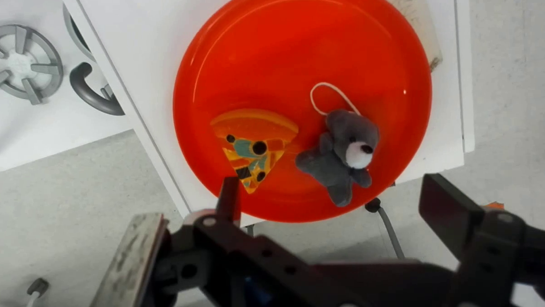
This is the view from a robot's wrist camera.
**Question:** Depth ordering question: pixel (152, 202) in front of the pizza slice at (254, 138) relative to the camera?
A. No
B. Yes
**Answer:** A

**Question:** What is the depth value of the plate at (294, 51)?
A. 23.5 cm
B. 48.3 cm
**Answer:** A

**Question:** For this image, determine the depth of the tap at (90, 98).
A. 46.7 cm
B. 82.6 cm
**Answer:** A

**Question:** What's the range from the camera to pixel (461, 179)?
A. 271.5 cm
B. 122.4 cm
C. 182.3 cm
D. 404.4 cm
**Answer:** B

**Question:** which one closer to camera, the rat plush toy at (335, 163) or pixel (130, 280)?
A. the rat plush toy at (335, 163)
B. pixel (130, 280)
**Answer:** B

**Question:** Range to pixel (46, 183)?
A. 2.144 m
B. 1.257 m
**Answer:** B

